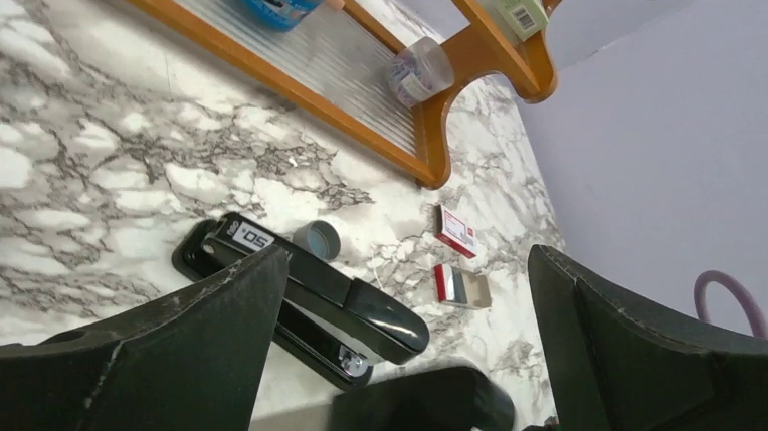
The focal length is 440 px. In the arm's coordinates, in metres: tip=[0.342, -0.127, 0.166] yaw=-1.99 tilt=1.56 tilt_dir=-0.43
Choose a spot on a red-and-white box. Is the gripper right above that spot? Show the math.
Red-and-white box: at (456, 234)
Where the gripper would land: (181, 355)
Error right in the picture ≈ 0.242 m
Error up in the picture ≈ 0.201 m
Picture right, in the arm's axes = (cos(yaw), sin(yaw)) = (cos(-1.99), sin(-1.99)) = (-0.407, -0.913)
Picture up, in the arm's axes = (-sin(yaw), cos(yaw)) = (0.913, -0.407)
Move = error right × picture right + error up × picture up = 0.242 × (-0.407, -0.913) + 0.201 × (0.913, -0.407) = (0.085, -0.303) m
Target = tip + move = (0.342, -0.127) + (0.085, -0.303) = (0.427, -0.430) m
Distance to move = √(0.085² + (-0.303)²) = 0.315 m
Lined up (within 0.02 m)? 0.315 ≥ 0.02, so no
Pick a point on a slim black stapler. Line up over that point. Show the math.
Slim black stapler: at (347, 328)
Where the gripper would land: (181, 355)
Error right in the picture ≈ 0.072 m
Error up in the picture ≈ 0.027 m
Picture right, in the arm's axes = (cos(yaw), sin(yaw)) = (cos(-1.99), sin(-1.99)) = (-0.407, -0.913)
Picture up, in the arm's axes = (-sin(yaw), cos(yaw)) = (0.913, -0.407)
Move = error right × picture right + error up × picture up = 0.072 × (-0.407, -0.913) + 0.027 × (0.913, -0.407) = (-0.005, -0.077) m
Target = tip + move = (0.342, -0.127) + (-0.005, -0.077) = (0.337, -0.204) m
Distance to move = √((-0.005)² + (-0.077)²) = 0.077 m
Lined up to begin with (within 0.02 m)? 0.077 ≥ 0.02, so no
